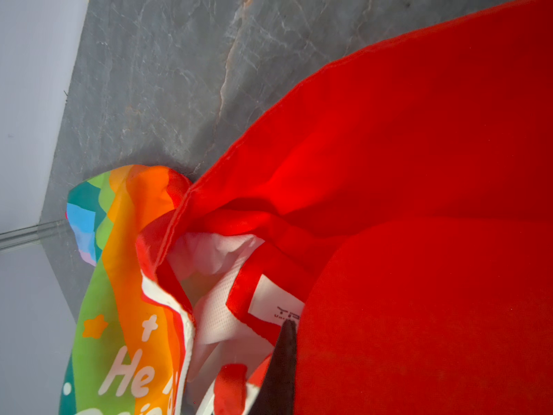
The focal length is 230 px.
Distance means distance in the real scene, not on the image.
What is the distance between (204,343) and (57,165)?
0.457 m

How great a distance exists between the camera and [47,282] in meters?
0.685

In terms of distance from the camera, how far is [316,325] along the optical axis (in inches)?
3.59

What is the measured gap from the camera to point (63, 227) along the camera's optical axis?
49.9cm

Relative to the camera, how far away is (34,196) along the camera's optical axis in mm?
564

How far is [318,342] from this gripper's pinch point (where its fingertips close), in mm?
13

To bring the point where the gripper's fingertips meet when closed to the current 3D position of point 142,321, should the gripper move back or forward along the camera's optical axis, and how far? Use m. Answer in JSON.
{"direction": "forward", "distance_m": 0.103}

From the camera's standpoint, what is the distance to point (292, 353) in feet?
0.245

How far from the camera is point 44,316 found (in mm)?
658

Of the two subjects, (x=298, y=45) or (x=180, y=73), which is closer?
(x=298, y=45)

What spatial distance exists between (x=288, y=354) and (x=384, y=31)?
0.130 meters

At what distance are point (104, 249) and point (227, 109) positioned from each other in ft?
0.509

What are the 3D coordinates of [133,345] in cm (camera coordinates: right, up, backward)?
(-11.0, -10.0, -19.5)

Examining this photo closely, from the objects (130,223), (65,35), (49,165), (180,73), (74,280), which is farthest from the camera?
(74,280)

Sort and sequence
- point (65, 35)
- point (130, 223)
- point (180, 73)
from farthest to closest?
point (65, 35) > point (130, 223) > point (180, 73)

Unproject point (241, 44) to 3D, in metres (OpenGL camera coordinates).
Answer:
(-0.022, 0.098, -0.149)

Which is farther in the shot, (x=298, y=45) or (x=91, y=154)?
(x=91, y=154)

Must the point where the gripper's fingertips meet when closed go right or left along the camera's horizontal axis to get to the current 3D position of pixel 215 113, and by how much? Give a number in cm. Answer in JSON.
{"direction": "left", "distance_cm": 5.2}

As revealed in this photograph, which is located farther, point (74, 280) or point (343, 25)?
point (74, 280)

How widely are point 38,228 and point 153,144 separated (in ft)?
2.038

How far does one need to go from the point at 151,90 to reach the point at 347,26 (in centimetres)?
18.3

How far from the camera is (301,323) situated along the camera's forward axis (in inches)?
3.72

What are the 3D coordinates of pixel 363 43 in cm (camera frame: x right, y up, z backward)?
(4.2, 7.5, -10.7)

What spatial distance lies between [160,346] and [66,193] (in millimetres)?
381

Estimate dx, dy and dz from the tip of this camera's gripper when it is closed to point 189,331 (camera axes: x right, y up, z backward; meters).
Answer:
(-0.053, -0.014, -0.034)

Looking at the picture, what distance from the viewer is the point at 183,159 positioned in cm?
21.4

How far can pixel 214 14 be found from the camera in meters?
0.155
